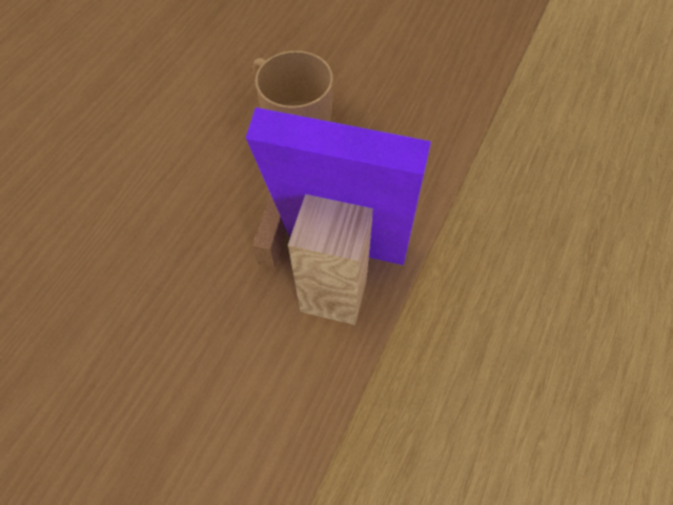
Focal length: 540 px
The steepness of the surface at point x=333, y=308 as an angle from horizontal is 90 deg.
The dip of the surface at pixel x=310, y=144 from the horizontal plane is 12 deg.
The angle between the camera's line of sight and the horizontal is 62 deg.
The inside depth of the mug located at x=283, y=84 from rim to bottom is 0.08 m.
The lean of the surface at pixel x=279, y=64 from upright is 1 deg.
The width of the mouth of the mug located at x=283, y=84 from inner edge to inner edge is 0.09 m.
